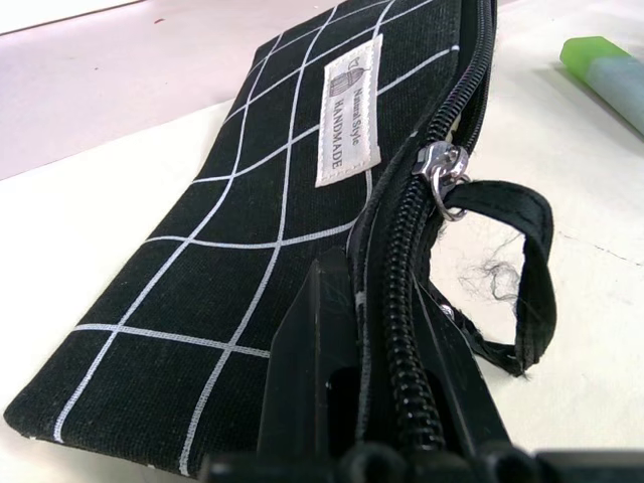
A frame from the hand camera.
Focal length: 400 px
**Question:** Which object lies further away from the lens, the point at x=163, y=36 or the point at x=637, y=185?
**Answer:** The point at x=163, y=36

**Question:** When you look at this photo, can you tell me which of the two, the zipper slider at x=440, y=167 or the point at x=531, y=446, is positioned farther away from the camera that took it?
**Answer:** The point at x=531, y=446

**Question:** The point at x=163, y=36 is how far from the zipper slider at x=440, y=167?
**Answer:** 39.3 centimeters

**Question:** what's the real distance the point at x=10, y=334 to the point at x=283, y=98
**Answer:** 14.2 centimeters

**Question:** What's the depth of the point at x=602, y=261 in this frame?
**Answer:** 16.0 centimeters

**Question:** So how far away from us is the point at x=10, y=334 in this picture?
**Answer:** 13.8 centimeters

